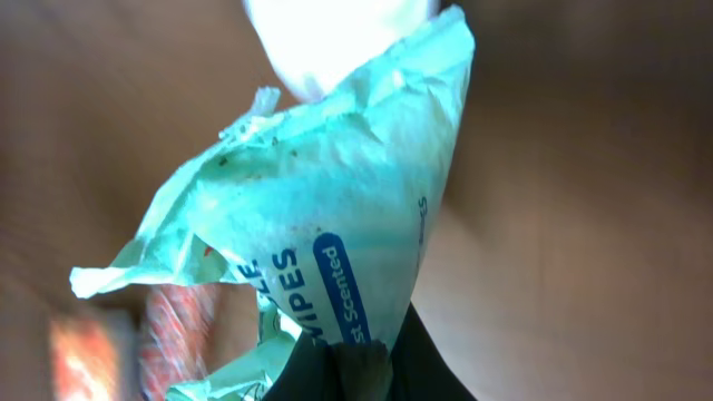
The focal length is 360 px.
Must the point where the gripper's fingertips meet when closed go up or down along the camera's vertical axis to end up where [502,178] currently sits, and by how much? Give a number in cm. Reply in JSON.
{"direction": "up", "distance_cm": 4.5}

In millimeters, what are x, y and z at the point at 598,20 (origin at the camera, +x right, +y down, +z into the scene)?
(122, -89, 178)

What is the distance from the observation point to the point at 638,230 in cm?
17.3

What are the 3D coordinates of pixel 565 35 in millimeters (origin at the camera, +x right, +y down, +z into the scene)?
(108, -83, 182)

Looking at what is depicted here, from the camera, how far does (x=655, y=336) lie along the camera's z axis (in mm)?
172

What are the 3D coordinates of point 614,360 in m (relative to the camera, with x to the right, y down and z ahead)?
(0.129, 0.080, 0.176)

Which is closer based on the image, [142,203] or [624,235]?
[624,235]

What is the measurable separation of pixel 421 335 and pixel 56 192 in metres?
0.32

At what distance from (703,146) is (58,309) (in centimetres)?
41.8

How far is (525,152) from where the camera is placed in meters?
0.19

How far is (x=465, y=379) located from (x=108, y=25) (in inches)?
13.13

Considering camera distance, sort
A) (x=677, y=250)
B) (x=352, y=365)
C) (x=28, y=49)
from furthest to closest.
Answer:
1. (x=28, y=49)
2. (x=677, y=250)
3. (x=352, y=365)

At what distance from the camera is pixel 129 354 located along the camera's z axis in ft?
0.77

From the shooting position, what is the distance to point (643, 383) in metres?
0.17

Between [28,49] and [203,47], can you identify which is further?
[28,49]

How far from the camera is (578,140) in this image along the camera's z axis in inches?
7.10

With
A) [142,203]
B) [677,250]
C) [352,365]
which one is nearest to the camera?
[352,365]

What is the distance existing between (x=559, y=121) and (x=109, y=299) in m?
0.31

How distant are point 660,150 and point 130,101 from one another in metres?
0.32

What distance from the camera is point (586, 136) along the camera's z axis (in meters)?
0.18

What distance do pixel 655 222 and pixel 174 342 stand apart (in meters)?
0.27

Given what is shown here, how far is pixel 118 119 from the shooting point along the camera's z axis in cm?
25.8

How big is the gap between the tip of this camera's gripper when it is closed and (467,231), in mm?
119

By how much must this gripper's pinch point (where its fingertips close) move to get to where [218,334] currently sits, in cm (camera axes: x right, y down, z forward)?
(-8.8, 5.4, 14.2)

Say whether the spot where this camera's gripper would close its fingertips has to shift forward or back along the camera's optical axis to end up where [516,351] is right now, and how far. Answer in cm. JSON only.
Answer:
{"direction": "forward", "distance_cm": 9.3}

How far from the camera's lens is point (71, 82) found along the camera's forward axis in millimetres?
269
